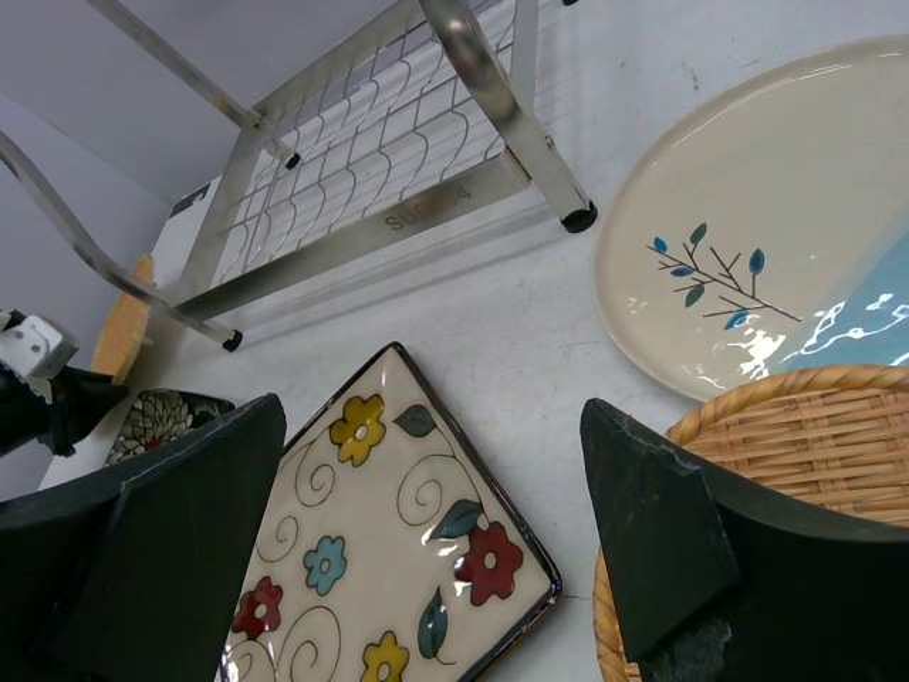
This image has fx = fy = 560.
To spot the woven plate at <818, 434> near the end of an edge-to-edge sweep of the photo, should the sweep begin at the left or right edge?
(A) left
(B) right
=> A
Using clock directions with 12 straight ahead, is the woven plate at <818, 434> nearer 9 o'clock or 3 o'clock for someone behind the camera facing the same way?
(A) 3 o'clock
(B) 9 o'clock
=> A
